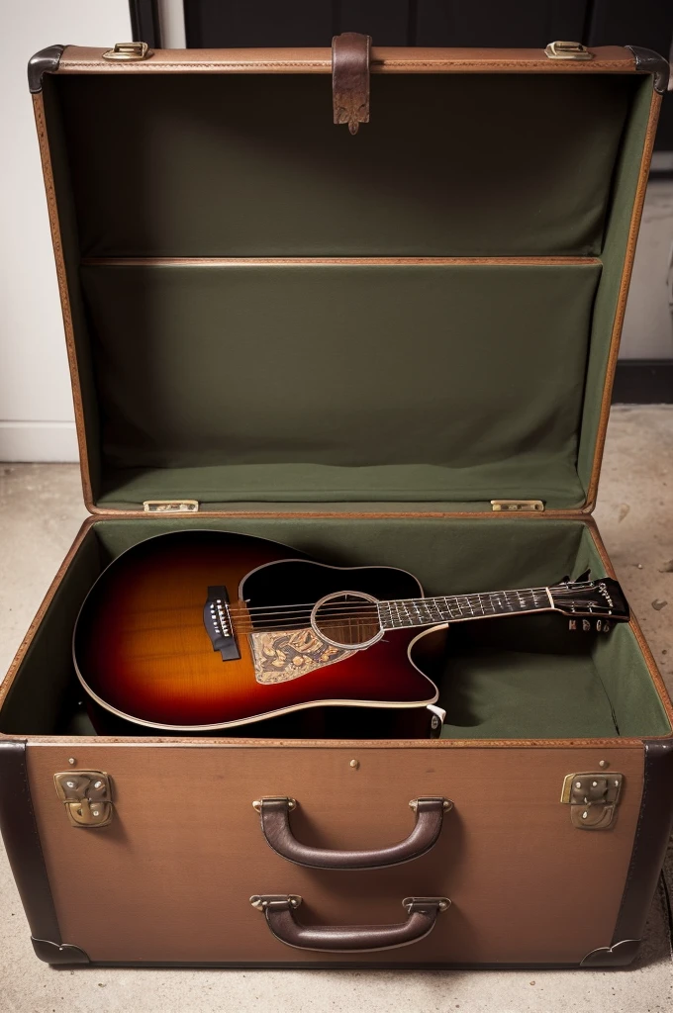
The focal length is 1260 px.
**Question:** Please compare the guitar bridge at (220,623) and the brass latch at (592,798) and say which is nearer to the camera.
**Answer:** The brass latch

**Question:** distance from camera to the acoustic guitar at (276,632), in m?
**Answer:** 2.290 metres

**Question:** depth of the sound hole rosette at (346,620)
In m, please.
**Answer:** 2.329 metres

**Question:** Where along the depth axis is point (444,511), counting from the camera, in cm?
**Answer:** 251.6 centimetres

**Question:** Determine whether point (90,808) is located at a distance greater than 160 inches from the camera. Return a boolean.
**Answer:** False

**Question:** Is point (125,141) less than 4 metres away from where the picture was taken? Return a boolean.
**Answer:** True

